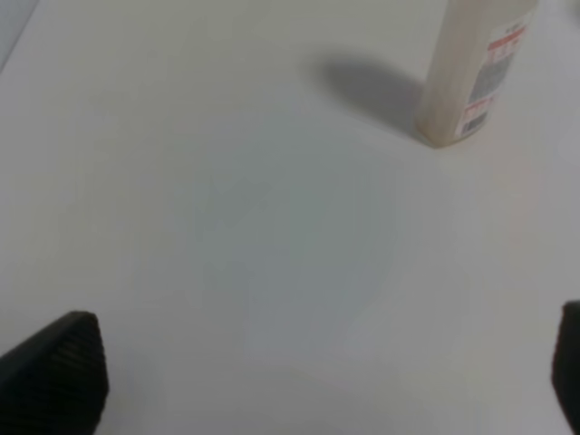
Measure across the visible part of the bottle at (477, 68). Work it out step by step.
True span ≈ 5.9 cm
Edge pixels: (434, 50), (503, 80)
Span in pixels = sqrt((503 - 434)^2 + (80 - 50)^2) = 75 px
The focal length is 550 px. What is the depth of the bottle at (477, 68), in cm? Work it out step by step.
Depth = focal length * true span / span in pixels = 550 * 5.9 / 75 = 43.3 cm
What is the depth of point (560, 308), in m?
0.377
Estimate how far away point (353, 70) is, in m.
0.525
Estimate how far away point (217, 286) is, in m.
0.374
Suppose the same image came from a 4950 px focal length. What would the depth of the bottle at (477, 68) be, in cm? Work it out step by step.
Depth = focal length * true span / span in pixels = 4950 * 5.9 / 75 = 389.4 cm
